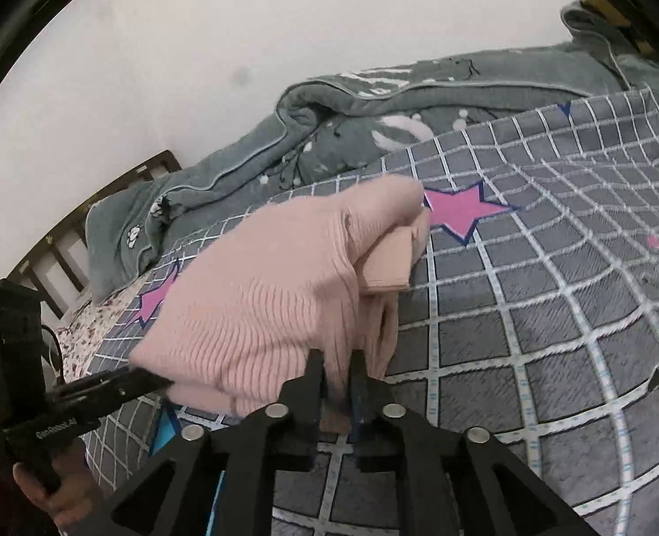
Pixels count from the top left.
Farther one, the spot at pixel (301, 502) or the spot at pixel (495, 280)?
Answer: spot at pixel (495, 280)
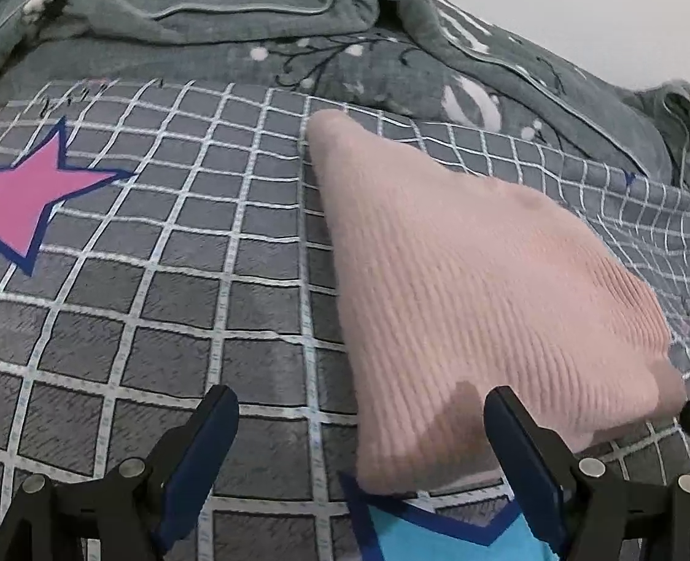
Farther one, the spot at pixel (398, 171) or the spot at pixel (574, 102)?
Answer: spot at pixel (574, 102)
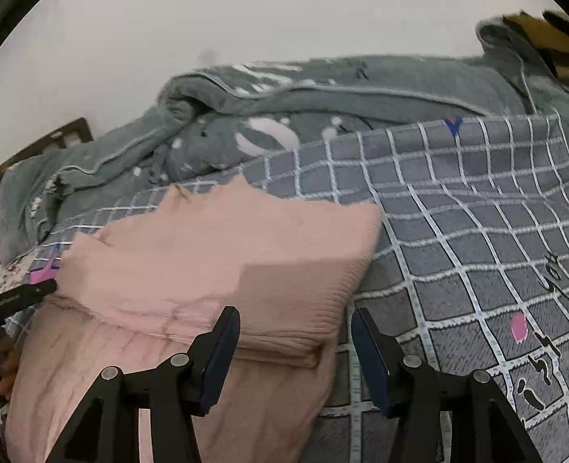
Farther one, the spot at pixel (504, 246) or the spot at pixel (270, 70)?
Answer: spot at pixel (270, 70)
